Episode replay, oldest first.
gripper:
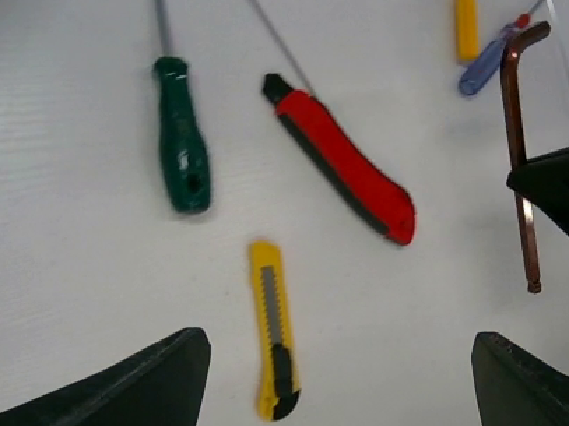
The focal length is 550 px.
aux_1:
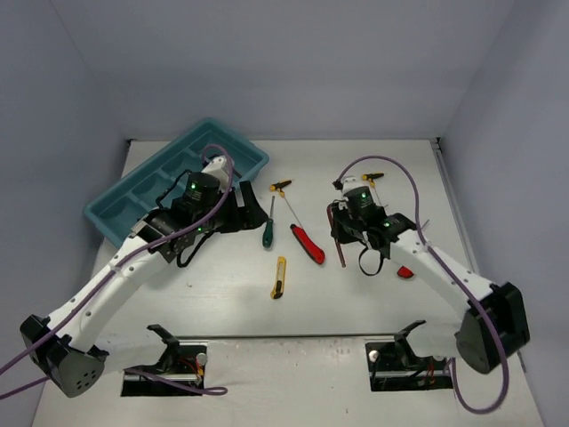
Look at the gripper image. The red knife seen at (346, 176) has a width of 0.031 m.
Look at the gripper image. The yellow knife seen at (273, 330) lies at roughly 0.386 m from the camera.
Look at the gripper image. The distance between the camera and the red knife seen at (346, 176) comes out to 0.397 m.
